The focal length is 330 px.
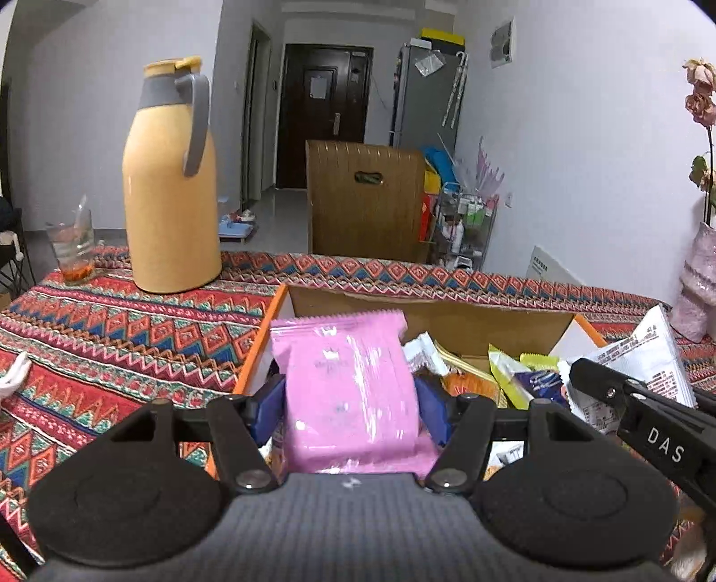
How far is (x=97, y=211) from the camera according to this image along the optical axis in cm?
237.4

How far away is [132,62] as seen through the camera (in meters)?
1.749

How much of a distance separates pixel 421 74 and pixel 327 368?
295.3 cm

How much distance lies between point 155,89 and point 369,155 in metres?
0.776

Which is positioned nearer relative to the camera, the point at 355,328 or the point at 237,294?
the point at 355,328

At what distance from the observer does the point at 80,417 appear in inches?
8.18

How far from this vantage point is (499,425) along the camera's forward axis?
0.308ft

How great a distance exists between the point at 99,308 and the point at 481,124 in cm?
245.0

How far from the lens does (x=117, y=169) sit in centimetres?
220.4

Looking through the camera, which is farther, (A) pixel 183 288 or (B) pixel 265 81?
(B) pixel 265 81

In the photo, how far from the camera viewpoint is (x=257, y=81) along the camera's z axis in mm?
3059

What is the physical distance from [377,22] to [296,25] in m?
1.064

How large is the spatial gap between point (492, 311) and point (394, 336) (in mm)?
202

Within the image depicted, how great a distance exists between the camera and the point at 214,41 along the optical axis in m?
1.774

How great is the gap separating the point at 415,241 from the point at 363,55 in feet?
12.957

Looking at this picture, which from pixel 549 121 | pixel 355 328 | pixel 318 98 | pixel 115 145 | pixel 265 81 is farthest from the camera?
pixel 318 98

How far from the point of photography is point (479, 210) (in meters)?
1.725

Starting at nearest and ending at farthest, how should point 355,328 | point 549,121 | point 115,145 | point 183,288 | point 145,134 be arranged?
point 355,328 → point 145,134 → point 183,288 → point 549,121 → point 115,145

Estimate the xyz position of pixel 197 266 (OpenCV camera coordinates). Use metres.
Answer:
(-0.208, -0.043, 0.414)

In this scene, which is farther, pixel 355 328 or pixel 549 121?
pixel 549 121

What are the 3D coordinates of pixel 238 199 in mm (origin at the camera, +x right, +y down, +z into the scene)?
(-1158, -1010, 3158)

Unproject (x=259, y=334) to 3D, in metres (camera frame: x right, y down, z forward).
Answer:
(-0.068, 0.026, 0.235)

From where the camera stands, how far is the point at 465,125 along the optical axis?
7.698 feet
